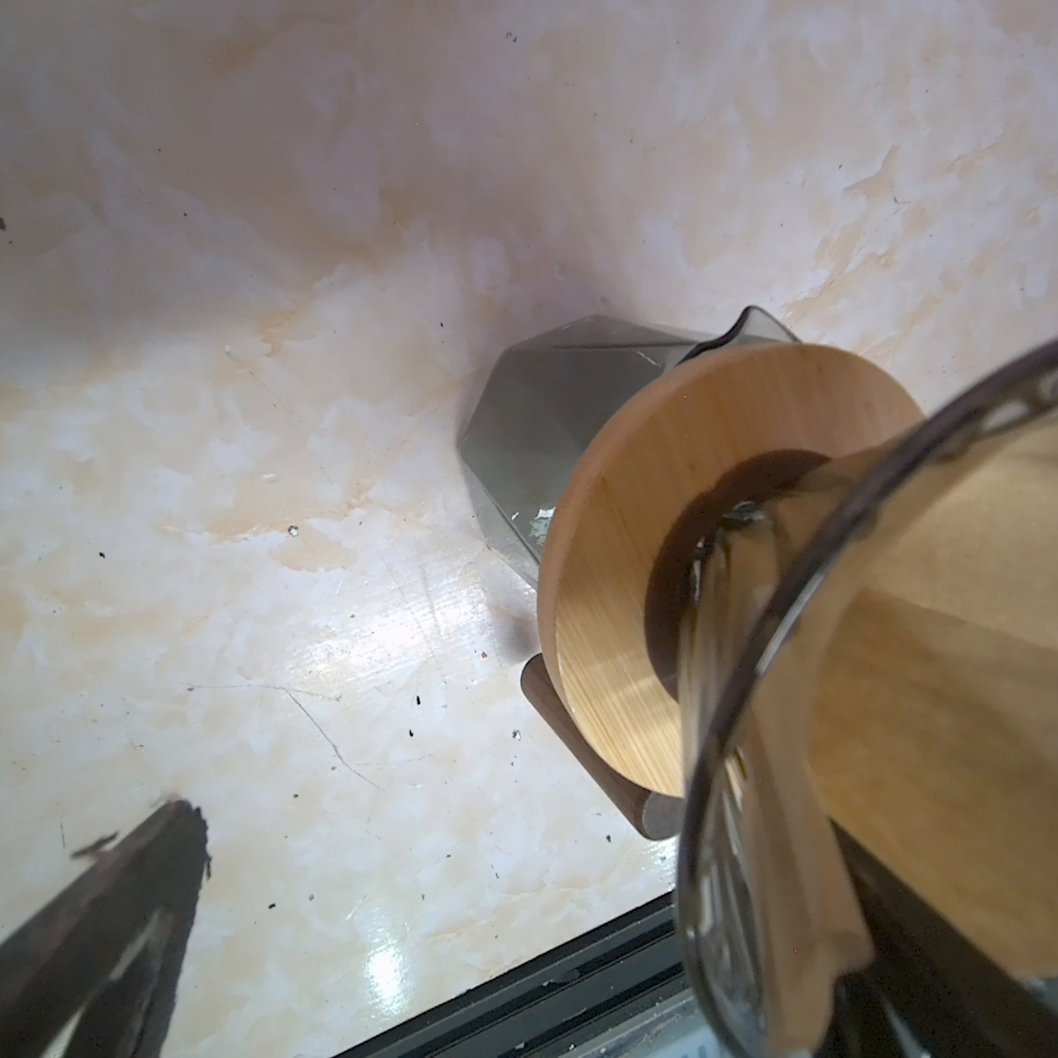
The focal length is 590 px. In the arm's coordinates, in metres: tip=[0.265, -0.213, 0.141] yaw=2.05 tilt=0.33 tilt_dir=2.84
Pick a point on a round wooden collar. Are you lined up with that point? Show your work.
Round wooden collar: at (612, 567)
Where the gripper would land: (387, 564)
Error right in the image ≈ 0.035 m
Error up in the image ≈ 0.033 m
Image right, in the arm's axes = (cos(yaw), sin(yaw)) = (cos(2.05), sin(2.05)) = (-0.461, 0.887)
Image up, in the arm's axes = (-sin(yaw), cos(yaw)) = (-0.887, -0.461)
Move = error right × image right + error up × image up = 0.035 × (-0.461, 0.887) + 0.033 × (-0.887, -0.461) = (-0.045, 0.016) m
New position = tip + move = (0.265, -0.213) + (-0.045, 0.016) = (0.220, -0.197) m
Distance to move = √((-0.045)² + 0.016²) = 0.048 m
Lined up (within 0.02 m)? 0.048 ≥ 0.02, so no
